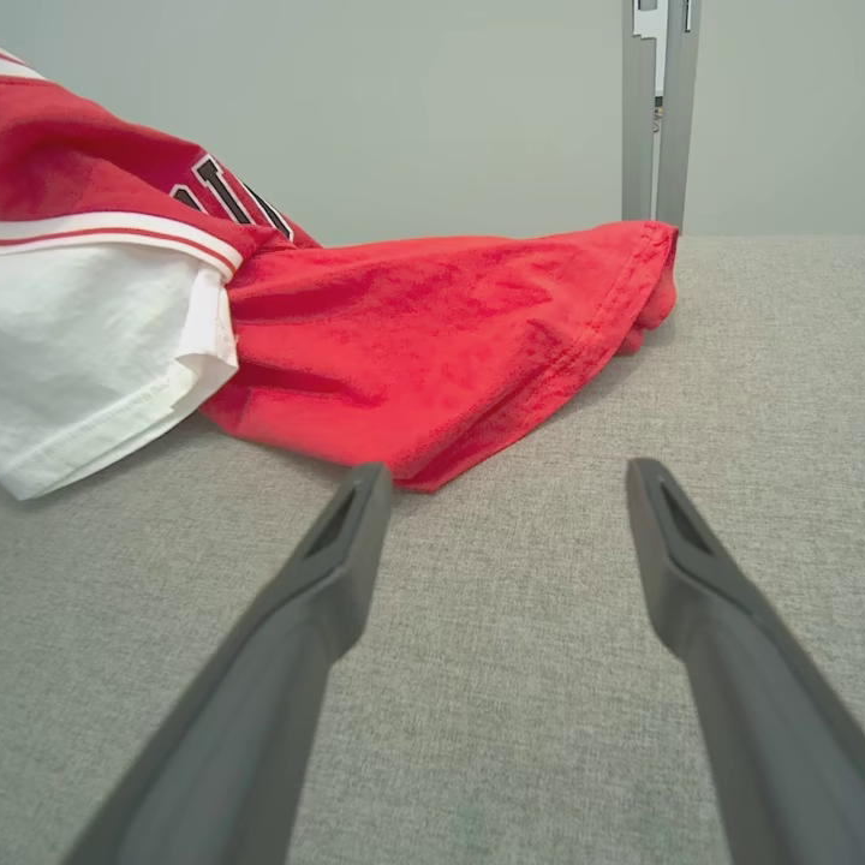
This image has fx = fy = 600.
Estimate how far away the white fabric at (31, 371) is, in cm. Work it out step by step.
True size: about 10.9 cm
Opposite edges: (30, 496), (32, 250)
Size in pixels = sqrt((32 - 30)^2 + (496 - 250)^2) = 246 px
Depth = focal length * true size / size in pixels = 600 * 10.9 / 246 = 26.6 cm
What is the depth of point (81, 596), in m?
0.230
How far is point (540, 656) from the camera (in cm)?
18.6
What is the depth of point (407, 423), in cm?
23.9
